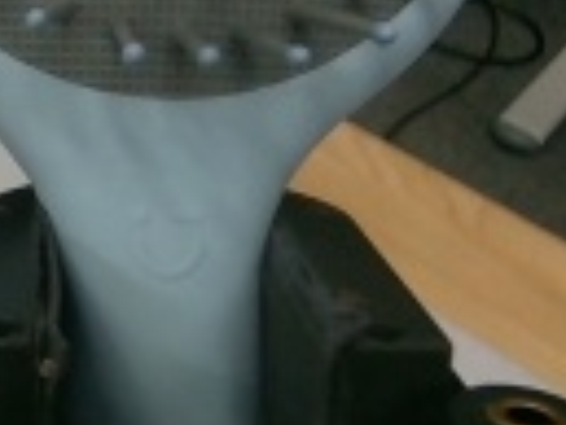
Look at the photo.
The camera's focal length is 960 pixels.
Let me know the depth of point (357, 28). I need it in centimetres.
Depth: 8.1 centimetres.
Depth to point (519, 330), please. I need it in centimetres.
42.3 centimetres.
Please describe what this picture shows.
A light blue hairbrush is held between two black gripper jaws, with a light wooden surface, a dark grey floor and a black cable visible behind it.
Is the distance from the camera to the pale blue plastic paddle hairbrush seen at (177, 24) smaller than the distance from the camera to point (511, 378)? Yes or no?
Yes
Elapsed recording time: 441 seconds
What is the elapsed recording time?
441 seconds.
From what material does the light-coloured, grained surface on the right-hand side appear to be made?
Wood.
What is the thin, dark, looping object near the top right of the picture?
A black cable.
